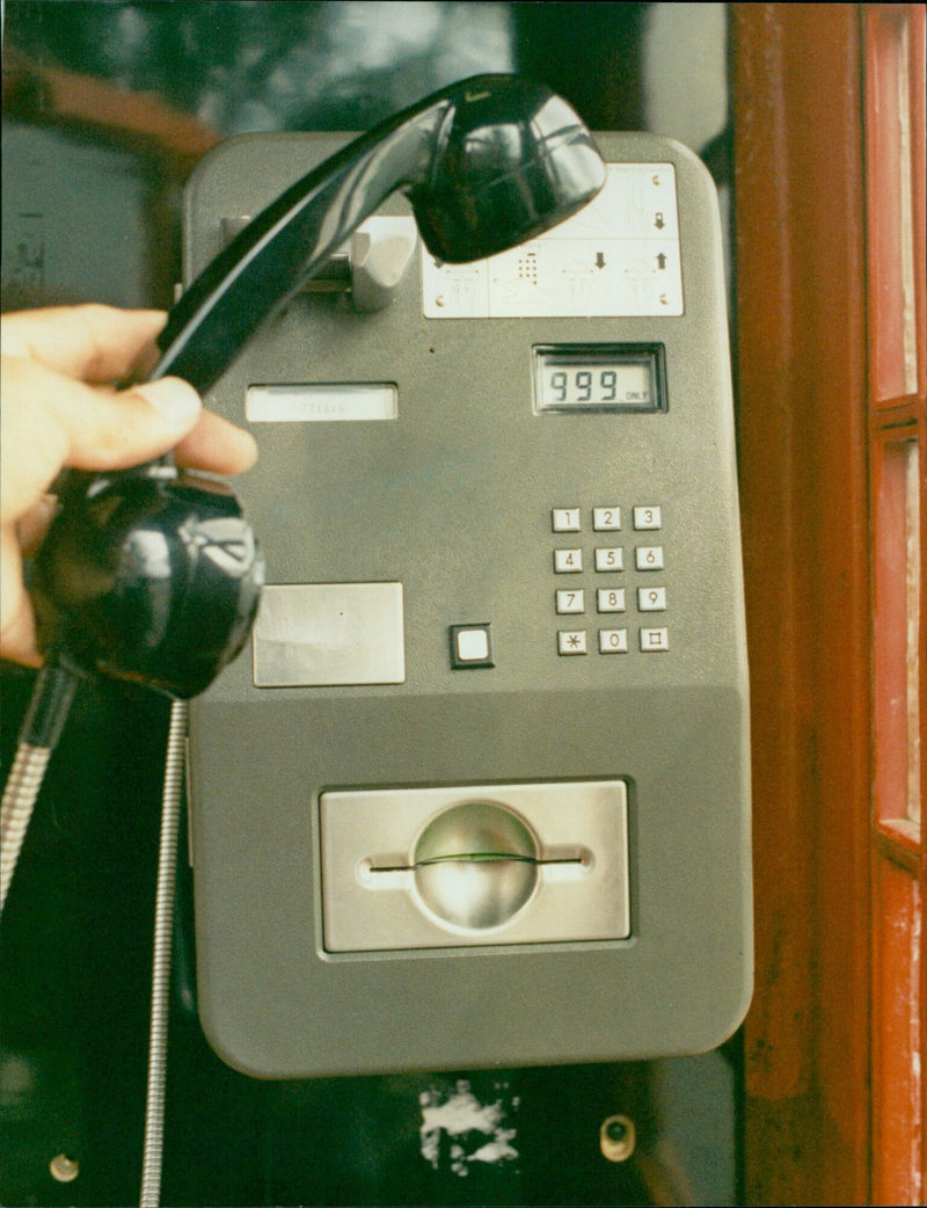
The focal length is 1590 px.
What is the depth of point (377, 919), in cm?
74.3
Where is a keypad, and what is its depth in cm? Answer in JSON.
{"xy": [610, 579], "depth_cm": 74.5}
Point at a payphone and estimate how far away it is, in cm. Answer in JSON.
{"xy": [482, 641], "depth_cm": 73.7}
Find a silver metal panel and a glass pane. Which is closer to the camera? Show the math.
Silver metal panel: at (389, 856), depth ~ 74.7 cm
Glass pane: at (898, 634), depth ~ 83.0 cm
Depths: 74.7 < 83.0
Closer to the camera: silver metal panel
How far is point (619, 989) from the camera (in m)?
0.744
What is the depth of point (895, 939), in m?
0.823
